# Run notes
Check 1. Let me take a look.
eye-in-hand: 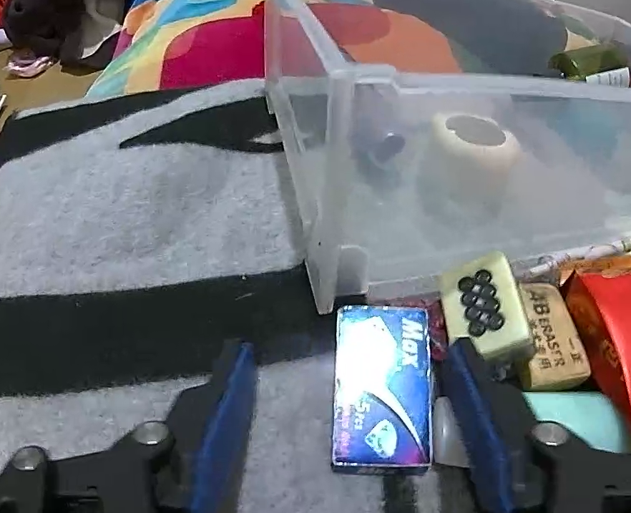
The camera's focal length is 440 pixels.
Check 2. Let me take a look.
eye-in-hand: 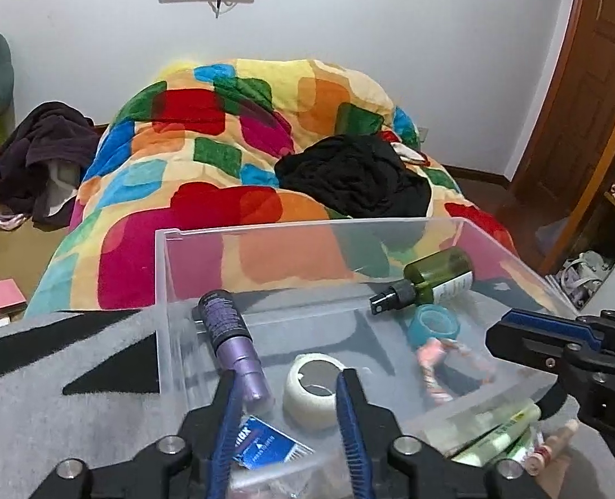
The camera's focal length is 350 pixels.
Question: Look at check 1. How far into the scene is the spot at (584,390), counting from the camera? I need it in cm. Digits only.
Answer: 12.3

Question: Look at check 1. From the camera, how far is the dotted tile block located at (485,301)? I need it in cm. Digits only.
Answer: 12.8

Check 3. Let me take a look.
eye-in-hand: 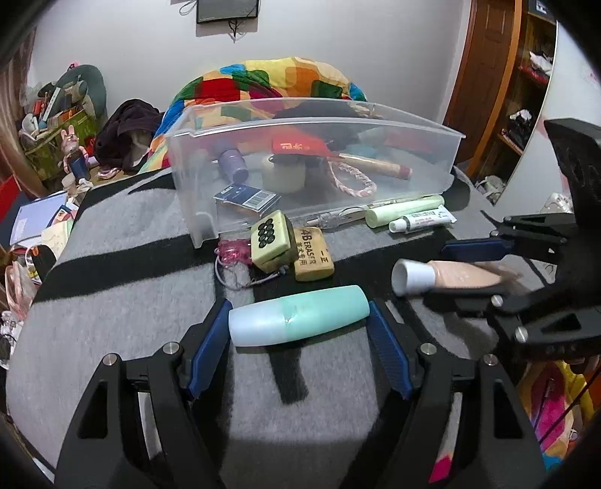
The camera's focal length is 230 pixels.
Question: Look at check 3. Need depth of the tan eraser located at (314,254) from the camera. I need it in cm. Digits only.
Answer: 14.4

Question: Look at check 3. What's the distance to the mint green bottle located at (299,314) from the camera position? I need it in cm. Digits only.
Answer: 10.6

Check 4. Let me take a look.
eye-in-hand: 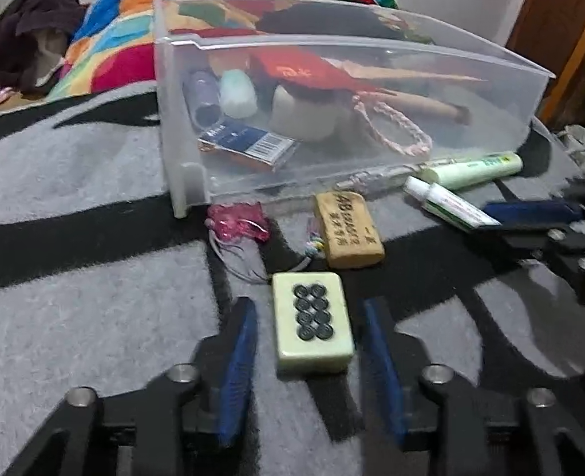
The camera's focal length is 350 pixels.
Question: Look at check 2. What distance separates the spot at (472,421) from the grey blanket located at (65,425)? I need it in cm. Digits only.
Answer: 22.4

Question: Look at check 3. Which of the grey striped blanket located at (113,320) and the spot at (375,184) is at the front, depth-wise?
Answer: grey striped blanket located at (113,320)

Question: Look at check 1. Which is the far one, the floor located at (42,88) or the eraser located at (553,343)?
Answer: floor

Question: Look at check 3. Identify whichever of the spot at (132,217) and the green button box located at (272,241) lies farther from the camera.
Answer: spot at (132,217)

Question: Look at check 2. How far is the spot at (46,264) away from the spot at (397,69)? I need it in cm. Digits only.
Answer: 177.3

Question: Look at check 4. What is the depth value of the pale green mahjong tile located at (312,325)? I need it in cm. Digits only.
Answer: 11.5

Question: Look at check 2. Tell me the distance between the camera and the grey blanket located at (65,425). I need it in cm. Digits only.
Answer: 14.2

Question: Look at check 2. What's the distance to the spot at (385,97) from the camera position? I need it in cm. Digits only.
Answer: 90.9

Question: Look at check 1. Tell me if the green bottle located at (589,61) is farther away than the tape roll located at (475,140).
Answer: yep

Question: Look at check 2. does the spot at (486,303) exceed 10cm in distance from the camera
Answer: yep

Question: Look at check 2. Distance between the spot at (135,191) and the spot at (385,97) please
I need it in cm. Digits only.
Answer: 72.5

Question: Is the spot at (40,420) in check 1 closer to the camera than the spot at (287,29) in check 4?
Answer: yep

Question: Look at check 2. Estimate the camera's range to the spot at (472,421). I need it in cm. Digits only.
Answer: 14.5

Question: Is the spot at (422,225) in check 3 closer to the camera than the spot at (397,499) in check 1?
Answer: nope

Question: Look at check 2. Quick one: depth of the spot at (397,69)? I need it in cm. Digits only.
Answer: 163.5

